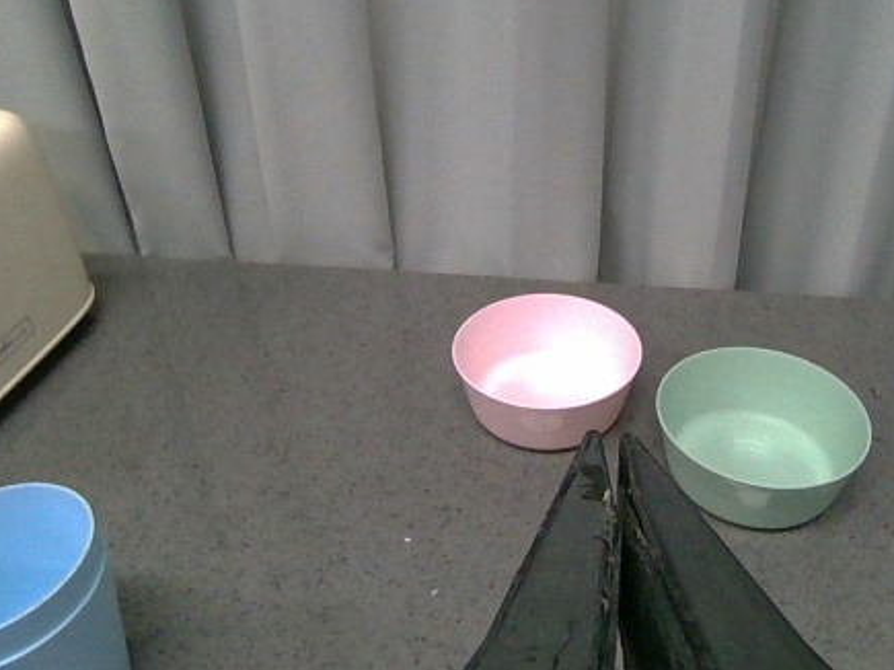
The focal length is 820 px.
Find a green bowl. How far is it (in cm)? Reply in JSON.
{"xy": [769, 434], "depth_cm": 50.9}
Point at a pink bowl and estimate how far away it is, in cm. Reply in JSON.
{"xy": [549, 362], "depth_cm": 57.2}
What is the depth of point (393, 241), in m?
0.696
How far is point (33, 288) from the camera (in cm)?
55.0
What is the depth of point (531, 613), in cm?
6.9
